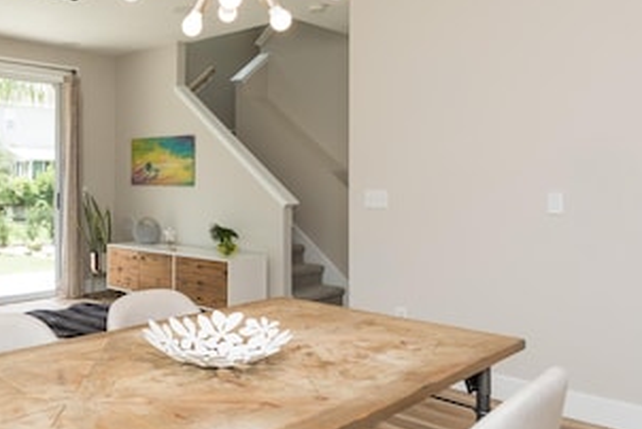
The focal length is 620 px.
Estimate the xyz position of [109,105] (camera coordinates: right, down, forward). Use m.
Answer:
(-2.39, -1.24, 6.57)

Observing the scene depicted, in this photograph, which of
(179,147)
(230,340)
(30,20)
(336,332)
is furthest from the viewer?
(179,147)

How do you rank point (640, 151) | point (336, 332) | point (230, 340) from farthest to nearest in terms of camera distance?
point (640, 151)
point (336, 332)
point (230, 340)

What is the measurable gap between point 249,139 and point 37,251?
2725 mm

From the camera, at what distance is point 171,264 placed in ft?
18.2

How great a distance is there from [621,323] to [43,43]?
5357mm

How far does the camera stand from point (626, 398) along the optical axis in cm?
351

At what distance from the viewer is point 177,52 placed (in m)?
6.12

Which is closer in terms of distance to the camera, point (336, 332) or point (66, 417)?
point (66, 417)

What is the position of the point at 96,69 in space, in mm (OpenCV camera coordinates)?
(-2492, -1624, 6425)

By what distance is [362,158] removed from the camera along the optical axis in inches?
166

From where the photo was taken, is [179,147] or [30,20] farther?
[179,147]

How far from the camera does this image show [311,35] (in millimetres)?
6621

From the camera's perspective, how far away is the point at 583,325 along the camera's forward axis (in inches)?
141

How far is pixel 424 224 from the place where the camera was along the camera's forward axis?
4008mm

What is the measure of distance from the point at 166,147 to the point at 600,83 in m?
4.00

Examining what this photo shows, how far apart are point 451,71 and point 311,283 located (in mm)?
2791

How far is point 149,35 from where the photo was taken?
18.6ft

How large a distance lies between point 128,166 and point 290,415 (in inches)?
224

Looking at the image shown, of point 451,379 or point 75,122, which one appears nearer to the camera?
point 451,379

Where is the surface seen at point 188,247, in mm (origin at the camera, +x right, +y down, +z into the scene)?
(-1322, 320, 5917)

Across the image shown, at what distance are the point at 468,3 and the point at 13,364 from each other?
10.7ft

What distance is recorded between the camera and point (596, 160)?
3.52 metres
